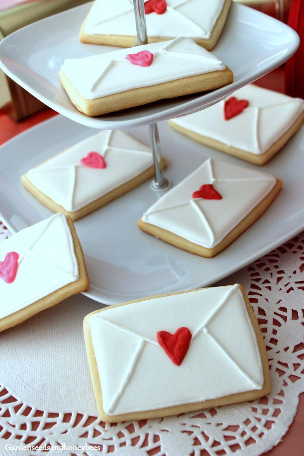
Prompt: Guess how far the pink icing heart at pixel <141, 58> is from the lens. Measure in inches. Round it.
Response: 17 in

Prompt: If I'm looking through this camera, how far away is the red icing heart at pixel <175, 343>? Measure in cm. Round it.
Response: 41 cm

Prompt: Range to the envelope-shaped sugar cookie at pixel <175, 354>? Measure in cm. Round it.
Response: 41 cm

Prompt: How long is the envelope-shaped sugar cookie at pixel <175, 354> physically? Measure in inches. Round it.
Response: 4 in

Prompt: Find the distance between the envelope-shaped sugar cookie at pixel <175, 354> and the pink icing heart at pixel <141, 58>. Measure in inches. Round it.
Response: 6 in

